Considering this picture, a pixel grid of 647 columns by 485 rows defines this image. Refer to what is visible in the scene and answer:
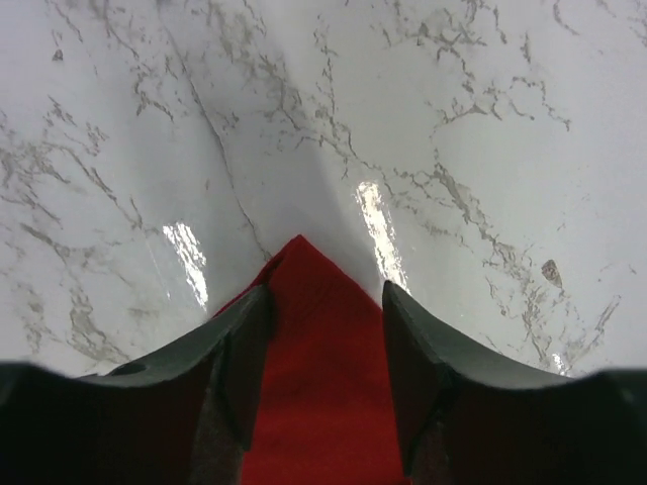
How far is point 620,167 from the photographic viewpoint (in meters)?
0.16

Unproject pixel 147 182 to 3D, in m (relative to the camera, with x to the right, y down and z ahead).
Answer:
(-0.063, -0.022, 0.136)

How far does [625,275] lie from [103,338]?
22.3 cm

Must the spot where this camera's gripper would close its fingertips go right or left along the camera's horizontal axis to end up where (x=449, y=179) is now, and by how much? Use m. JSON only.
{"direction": "right", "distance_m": 0.048}

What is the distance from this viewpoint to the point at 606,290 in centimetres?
17.9

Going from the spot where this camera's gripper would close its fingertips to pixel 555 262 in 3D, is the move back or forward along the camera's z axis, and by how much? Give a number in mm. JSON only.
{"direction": "forward", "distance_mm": 21}

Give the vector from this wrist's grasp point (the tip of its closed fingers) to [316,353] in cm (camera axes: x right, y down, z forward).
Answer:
(-0.3, 2.5, 0.9)

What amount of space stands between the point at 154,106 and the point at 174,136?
0.44 inches

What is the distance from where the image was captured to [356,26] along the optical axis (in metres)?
0.13

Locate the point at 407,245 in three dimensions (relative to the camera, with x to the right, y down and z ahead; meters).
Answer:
(0.031, 0.000, 0.158)

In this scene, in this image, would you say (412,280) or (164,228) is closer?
(164,228)

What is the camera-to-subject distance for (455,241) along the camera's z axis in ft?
0.53

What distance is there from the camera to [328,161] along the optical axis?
14.4cm

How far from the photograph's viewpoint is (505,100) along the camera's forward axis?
0.15 metres

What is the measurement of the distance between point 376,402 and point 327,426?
0.02 m

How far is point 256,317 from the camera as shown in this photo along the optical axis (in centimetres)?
12.2

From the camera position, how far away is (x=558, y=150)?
0.513ft

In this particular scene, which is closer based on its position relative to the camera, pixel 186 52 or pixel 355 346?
pixel 186 52

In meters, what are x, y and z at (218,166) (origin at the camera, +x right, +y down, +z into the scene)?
(-0.039, -0.027, 0.139)

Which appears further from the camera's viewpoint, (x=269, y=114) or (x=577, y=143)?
(x=577, y=143)

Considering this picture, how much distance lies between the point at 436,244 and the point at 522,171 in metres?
0.04

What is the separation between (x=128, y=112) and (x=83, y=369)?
3.88 inches

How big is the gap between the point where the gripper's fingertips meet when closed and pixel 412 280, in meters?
0.04

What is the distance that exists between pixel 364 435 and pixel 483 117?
0.14 meters

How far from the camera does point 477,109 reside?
147mm
